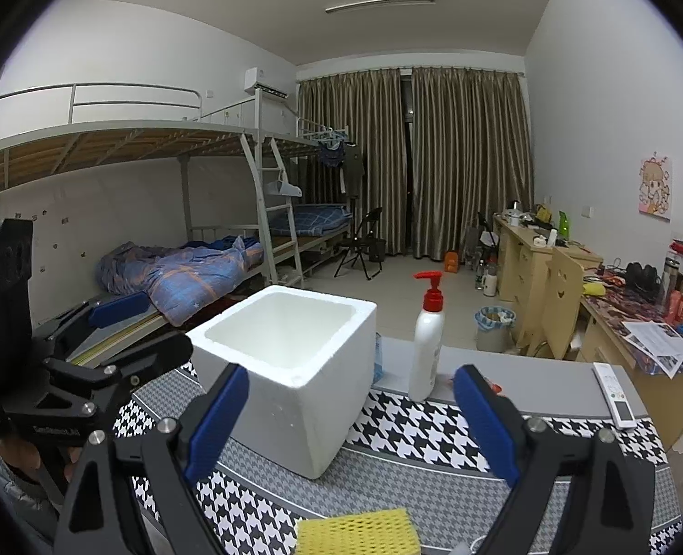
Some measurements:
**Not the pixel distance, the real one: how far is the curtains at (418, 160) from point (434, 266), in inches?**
Looks like 56.3 in.

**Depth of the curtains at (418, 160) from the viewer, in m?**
The camera is 3.405 m from the curtains at (418, 160).

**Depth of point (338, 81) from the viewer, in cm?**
Roughly 341.6 cm from the viewpoint.

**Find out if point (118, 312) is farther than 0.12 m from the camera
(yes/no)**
Yes

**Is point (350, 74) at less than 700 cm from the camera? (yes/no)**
Yes

